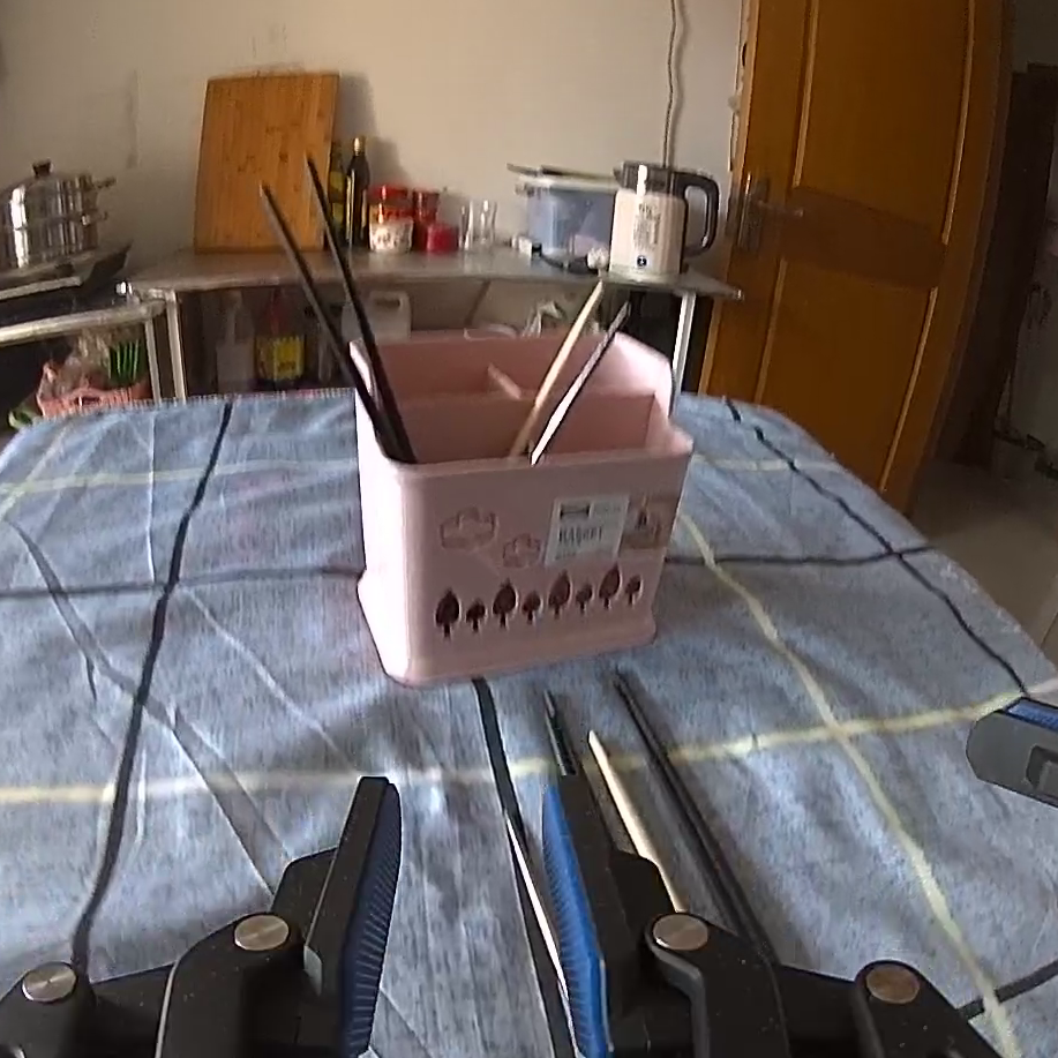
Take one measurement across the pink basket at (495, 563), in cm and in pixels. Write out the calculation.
Actual span ≈ 17.2 cm
Opposite edges: (523, 338), (526, 667)
Span in the image = sqrt((526 - 523)^2 + (667 - 338)^2) = 329 px
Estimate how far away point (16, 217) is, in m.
1.03
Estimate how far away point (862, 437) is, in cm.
166.3
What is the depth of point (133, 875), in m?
0.24
